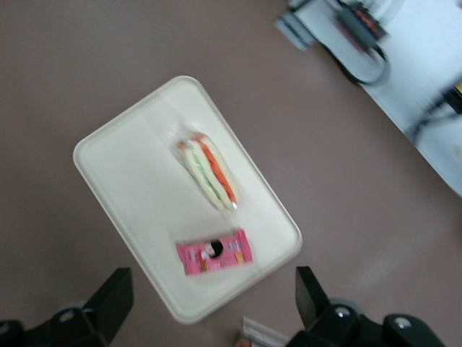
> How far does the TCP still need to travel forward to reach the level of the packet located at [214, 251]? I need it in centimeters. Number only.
29.7
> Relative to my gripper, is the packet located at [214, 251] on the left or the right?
left
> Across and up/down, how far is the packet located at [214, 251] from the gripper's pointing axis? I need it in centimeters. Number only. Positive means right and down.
[-2.6, 11.6]
